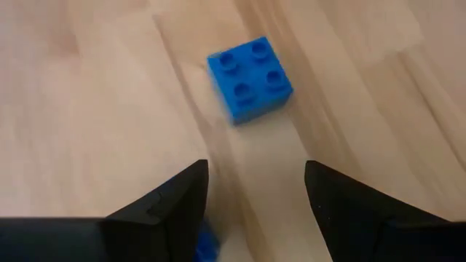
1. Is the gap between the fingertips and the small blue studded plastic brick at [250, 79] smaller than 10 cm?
yes
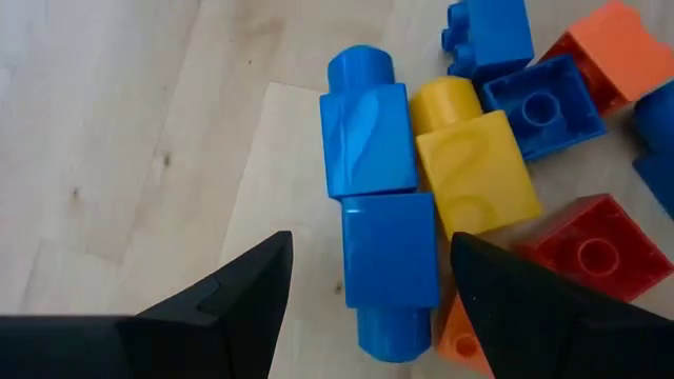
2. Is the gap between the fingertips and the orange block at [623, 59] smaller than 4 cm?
no
